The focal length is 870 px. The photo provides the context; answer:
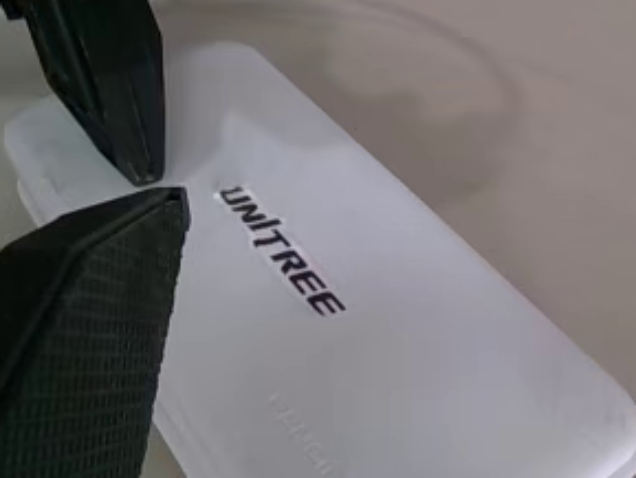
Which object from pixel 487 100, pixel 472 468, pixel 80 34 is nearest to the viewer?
pixel 472 468

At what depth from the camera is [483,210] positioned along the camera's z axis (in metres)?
0.280

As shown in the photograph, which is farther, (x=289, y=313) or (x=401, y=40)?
(x=401, y=40)

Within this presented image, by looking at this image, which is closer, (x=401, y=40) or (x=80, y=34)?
(x=80, y=34)

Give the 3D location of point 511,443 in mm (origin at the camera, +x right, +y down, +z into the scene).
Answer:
(43, 45, 194)

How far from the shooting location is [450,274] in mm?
230

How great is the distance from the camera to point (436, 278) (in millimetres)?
230

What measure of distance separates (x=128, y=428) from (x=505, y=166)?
0.230 m

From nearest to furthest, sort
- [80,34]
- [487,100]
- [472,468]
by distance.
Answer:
[472,468], [80,34], [487,100]

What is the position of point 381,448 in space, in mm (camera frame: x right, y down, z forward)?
(14, 45, 196)

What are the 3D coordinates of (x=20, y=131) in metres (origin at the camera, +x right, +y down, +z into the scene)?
(-0.092, -0.034, 0.279)

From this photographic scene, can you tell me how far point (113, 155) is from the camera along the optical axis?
9.70 inches

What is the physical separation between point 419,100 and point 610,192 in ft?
0.270

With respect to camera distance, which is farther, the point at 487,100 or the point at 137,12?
the point at 487,100

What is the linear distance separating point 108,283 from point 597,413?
0.147m

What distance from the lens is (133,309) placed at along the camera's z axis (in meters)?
0.088

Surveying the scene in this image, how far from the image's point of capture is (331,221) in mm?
244

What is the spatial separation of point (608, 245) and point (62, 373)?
22.3 cm

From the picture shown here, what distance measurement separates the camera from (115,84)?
23.9 cm

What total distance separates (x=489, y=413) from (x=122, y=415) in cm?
13.2

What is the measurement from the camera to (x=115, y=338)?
0.083 metres

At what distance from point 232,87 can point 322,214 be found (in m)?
0.066

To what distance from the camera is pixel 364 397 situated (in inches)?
8.11
